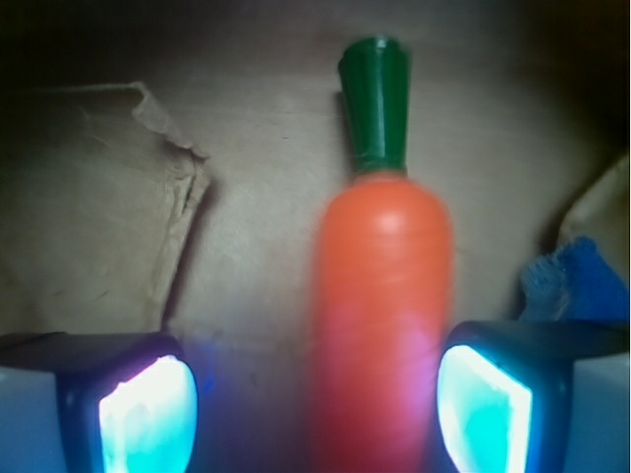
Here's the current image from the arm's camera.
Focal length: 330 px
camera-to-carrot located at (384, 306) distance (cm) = 7
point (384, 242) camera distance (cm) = 7
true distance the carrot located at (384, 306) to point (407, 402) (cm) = 2
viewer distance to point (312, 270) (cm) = 8
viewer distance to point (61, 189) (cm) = 8
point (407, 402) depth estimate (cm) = 7
